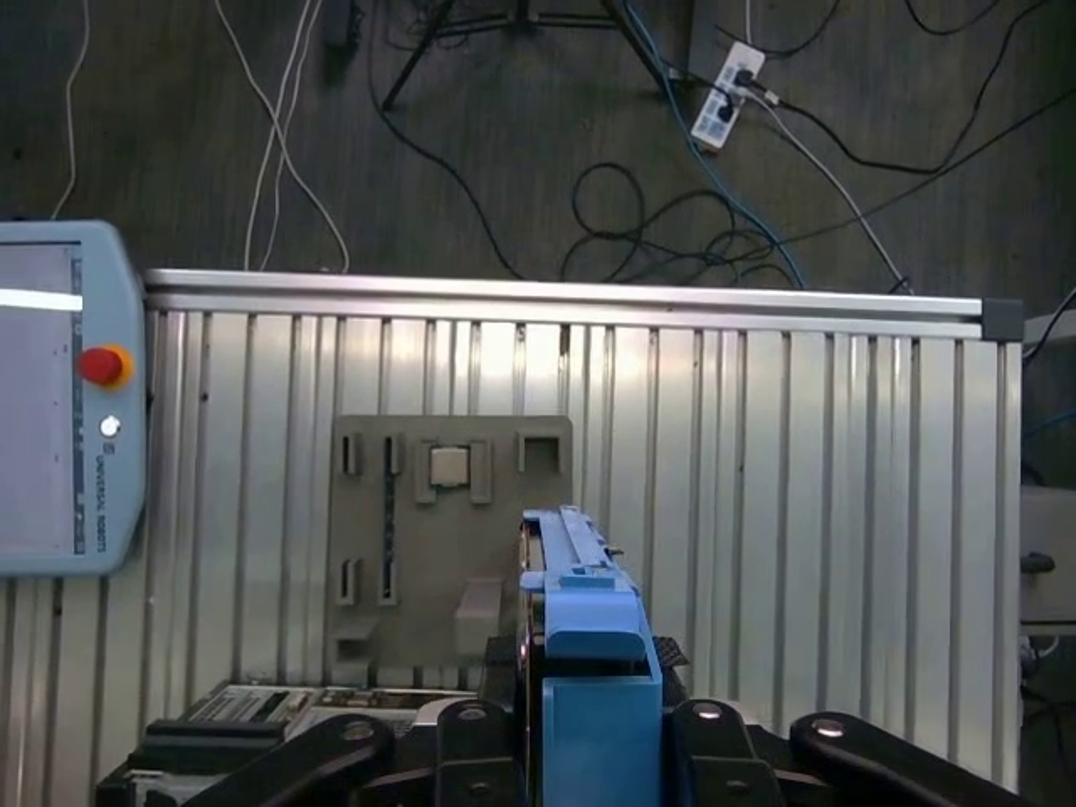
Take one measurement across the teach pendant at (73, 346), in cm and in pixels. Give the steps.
Physical size ≈ 29.4 cm
Edge pixels: (73, 221), (73, 574)
Apparent size = 574 − 221 = 353 px
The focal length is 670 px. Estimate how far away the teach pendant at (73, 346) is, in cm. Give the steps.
Depth = focal length × physical size / apparent size = 670 × 29.4 / 353 = 55.8 cm
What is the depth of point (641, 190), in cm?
145.3
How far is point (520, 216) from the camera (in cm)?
144.6
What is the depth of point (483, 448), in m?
0.576
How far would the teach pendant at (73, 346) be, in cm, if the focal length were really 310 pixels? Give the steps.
Depth = focal length × physical size / apparent size = 310 × 29.4 / 353 = 25.8 cm
